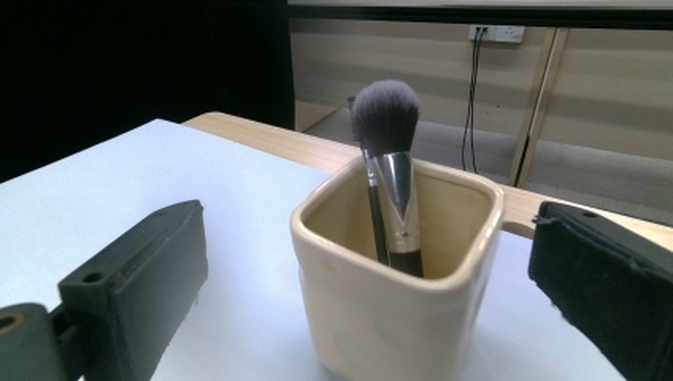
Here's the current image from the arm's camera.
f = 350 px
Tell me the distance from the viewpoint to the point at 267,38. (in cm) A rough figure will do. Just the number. 124
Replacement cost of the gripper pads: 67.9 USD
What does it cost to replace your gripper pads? Replacing the gripper pads costs 67.9 USD.
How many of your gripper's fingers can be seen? Two
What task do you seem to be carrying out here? Reaching to grasp the cream container
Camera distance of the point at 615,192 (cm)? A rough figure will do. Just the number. 133
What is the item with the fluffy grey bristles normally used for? Applying makeup powder
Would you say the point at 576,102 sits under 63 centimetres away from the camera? No
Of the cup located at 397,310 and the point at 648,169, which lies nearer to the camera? cup located at 397,310
